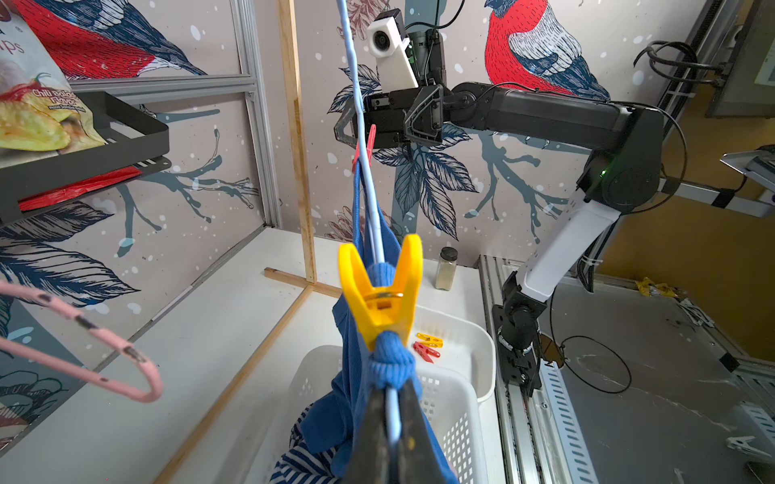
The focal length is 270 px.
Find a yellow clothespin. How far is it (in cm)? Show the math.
Pixel: (380, 306)
Edges: (345, 299), (418, 288)
Size in the image = sqrt((418 - 345)^2 + (299 - 288)^2) = 74 px
Real size ≈ 2.4 cm
Depth = focal length * real size / size in the image = 270 * 2.4 / 74 = 8.8 cm
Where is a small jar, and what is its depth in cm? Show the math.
Pixel: (448, 257)
Edges: (442, 289), (450, 247)
Size in the image = sqrt((450 - 442)^2 + (289 - 247)^2) = 43 px
Real size ≈ 11.1 cm
Depth = focal length * real size / size in the image = 270 * 11.1 / 43 = 69.7 cm
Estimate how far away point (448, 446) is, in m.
0.400
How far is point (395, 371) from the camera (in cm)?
7.5
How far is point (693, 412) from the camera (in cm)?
50.6
